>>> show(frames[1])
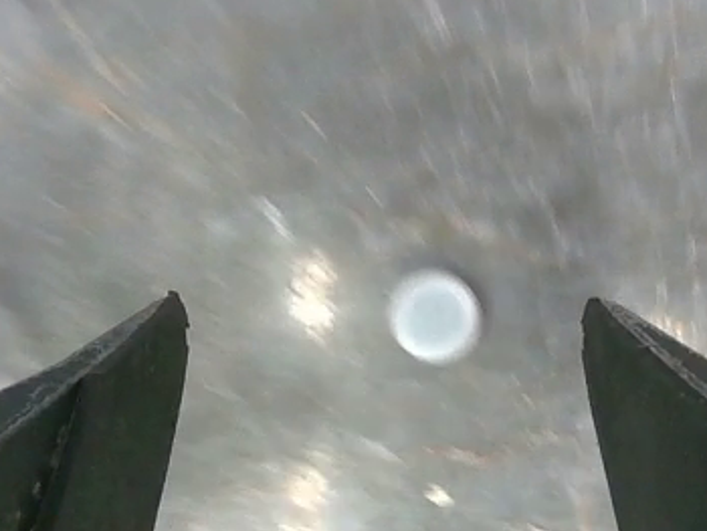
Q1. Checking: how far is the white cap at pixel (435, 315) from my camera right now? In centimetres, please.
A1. roughly 29.5 centimetres

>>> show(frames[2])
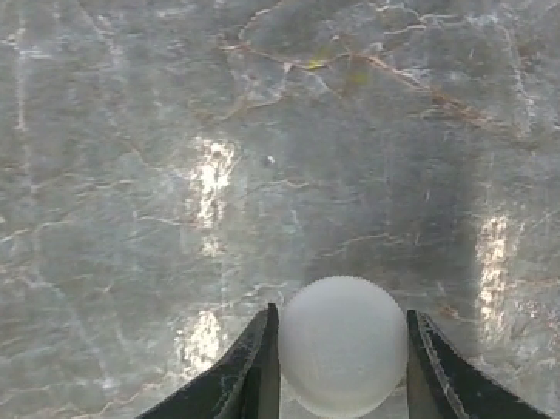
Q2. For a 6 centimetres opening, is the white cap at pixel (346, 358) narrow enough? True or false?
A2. true

